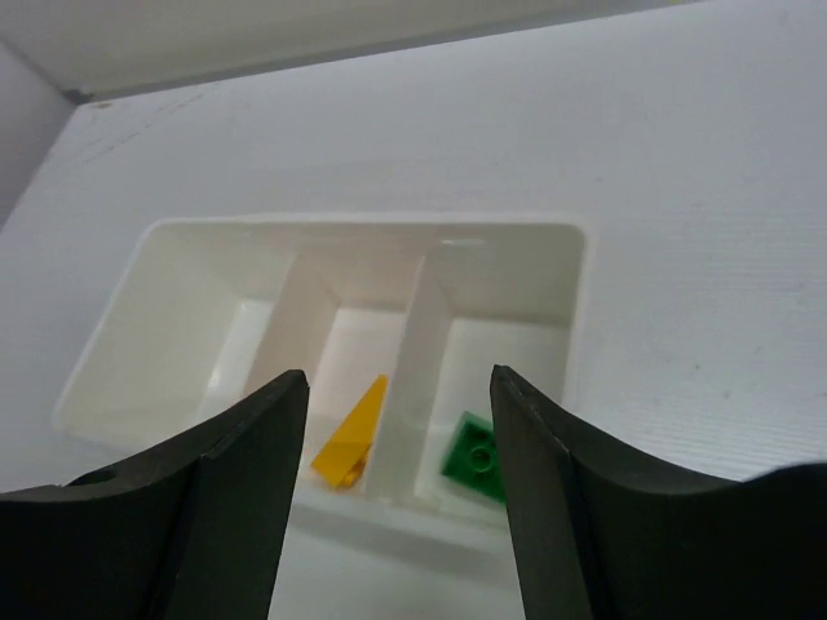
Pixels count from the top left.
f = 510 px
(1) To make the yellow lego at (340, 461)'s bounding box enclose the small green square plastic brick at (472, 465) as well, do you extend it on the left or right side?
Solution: Right
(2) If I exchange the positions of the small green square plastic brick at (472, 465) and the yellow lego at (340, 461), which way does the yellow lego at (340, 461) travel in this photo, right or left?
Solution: Right
